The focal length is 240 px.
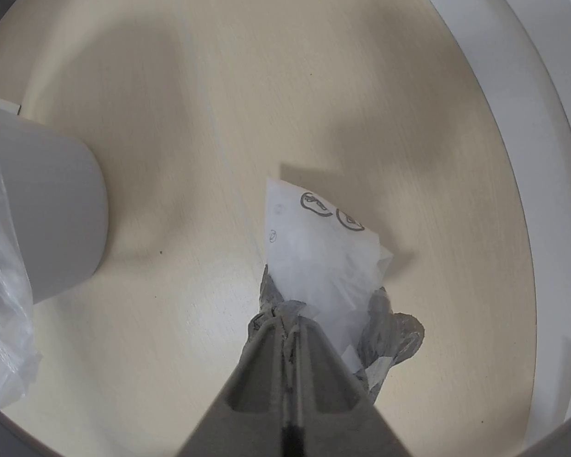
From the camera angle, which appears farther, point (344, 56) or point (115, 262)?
point (115, 262)

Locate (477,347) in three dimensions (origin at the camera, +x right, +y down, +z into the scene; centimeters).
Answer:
(20.2, 13.4, 20.0)

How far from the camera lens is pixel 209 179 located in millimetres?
205

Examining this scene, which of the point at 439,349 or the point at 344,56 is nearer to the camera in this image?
the point at 344,56

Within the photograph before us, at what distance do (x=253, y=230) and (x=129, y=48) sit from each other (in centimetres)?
25.8

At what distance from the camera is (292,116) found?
0.19 meters

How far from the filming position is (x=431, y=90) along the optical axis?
175mm

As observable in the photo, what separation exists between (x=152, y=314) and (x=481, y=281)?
335mm

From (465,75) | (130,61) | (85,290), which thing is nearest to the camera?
(465,75)

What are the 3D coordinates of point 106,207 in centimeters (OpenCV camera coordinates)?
(-18.6, -1.7, 21.2)

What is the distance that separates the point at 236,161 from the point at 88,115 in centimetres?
20.5

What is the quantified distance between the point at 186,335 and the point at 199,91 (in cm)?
24.1

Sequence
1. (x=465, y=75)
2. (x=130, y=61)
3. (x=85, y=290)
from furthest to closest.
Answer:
(x=85, y=290) → (x=130, y=61) → (x=465, y=75)

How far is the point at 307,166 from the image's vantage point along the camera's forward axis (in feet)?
0.64

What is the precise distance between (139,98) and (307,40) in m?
0.18

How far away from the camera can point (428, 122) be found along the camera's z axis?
0.590ft

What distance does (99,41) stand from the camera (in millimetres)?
200

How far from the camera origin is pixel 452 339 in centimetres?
20.1

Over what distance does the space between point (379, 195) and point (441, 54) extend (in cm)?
16.1

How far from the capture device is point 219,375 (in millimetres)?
228

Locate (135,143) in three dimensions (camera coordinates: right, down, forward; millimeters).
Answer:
(-154, -82, 209)

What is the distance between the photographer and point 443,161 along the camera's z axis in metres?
0.18
